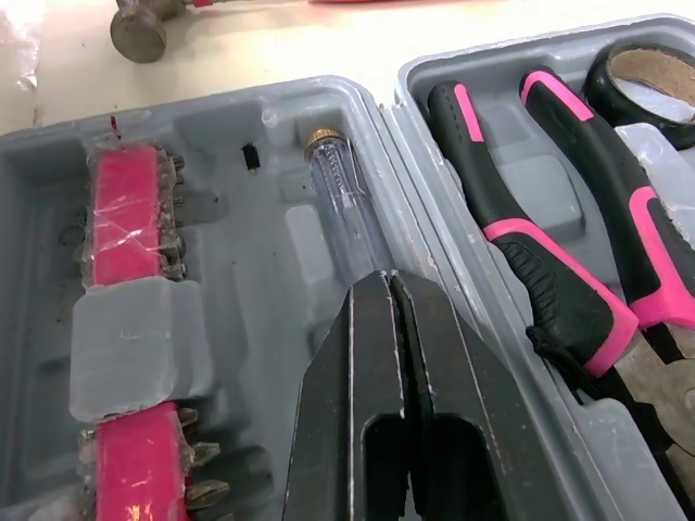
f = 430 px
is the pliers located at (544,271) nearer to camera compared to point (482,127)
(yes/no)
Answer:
yes
